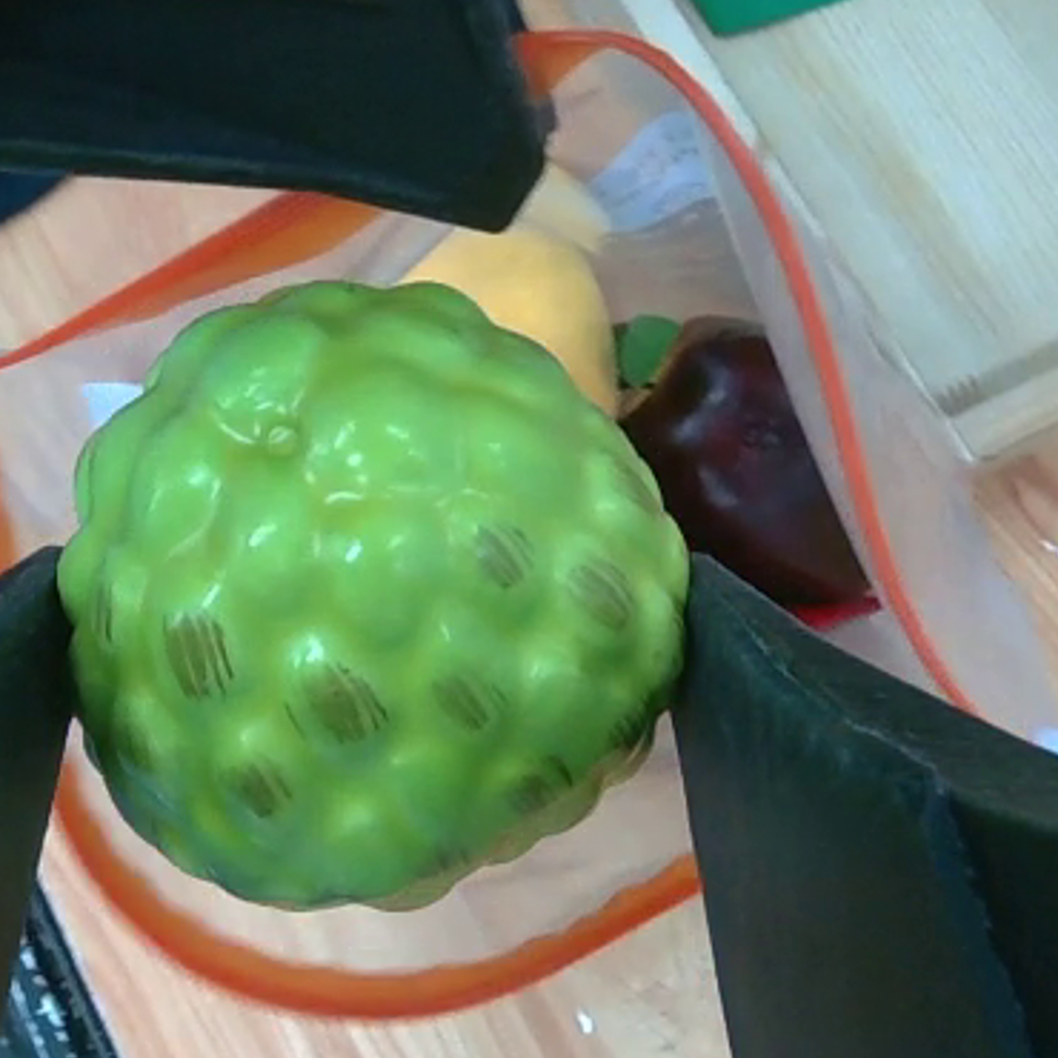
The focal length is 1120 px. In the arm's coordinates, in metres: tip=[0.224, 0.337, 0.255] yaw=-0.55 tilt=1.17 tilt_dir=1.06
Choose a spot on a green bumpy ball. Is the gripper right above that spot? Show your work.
Green bumpy ball: pixel (376, 587)
Spot straight below the gripper: (375, 582)
Gap right in the image ≈ 0.005 m
Gap up in the image ≈ -0.009 m
Image right, in the arm's axes = (cos(yaw), sin(yaw)) = (cos(-0.55), sin(-0.55)) = (0.853, -0.523)
Image up, in the arm's axes = (-sin(yaw), cos(yaw)) = (0.523, 0.853)
Move = gap right × image right + gap up × image up = 0.005 × (0.853, -0.523) + (-0.009) × (0.523, 0.853) = (0.000, -0.010) m
Goal = tip + move = (0.224, 0.337) + (0.000, -0.010) = (0.224, 0.327) m
Length of the move = √(0.000² + (-0.010)²) = 0.010 m
Lined up (within 0.02 m)? 0.010 < 0.02, so yes
